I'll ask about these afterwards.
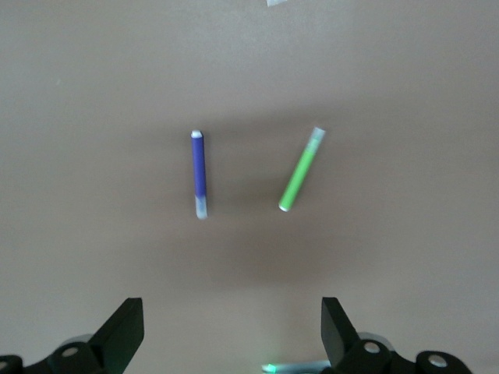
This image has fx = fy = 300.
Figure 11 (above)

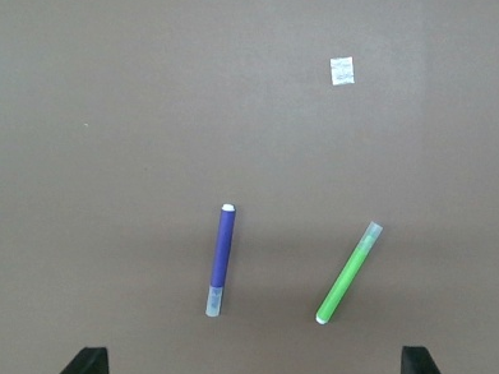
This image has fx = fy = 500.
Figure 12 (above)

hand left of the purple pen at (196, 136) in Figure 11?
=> No
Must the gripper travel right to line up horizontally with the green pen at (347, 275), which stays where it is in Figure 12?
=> Yes
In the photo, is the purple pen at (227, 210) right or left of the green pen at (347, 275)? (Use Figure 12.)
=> Left
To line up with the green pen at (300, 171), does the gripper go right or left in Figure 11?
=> Right
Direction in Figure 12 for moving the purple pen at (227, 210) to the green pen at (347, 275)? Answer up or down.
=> Down
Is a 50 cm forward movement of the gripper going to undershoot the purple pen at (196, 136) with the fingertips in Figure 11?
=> No
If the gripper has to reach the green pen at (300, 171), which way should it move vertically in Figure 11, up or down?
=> Up
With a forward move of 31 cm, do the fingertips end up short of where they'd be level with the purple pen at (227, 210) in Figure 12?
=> Yes
